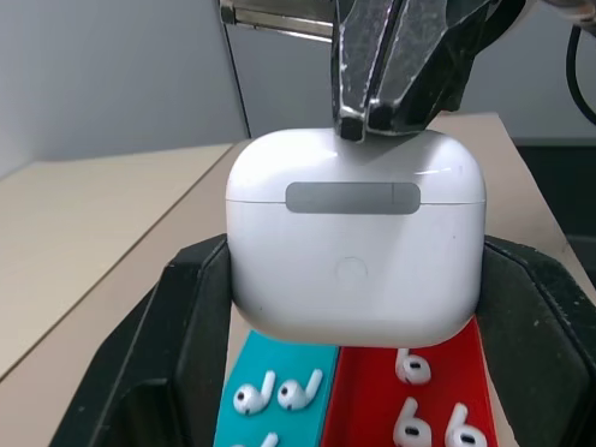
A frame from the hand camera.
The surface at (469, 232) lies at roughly 8.8 cm from the camera.
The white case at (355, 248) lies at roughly 9.0 cm from the camera.
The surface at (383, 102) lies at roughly 7.3 cm from the camera.
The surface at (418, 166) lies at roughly 8.8 cm from the camera.
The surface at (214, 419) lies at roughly 7.8 cm from the camera.
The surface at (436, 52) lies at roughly 7.7 cm from the camera.
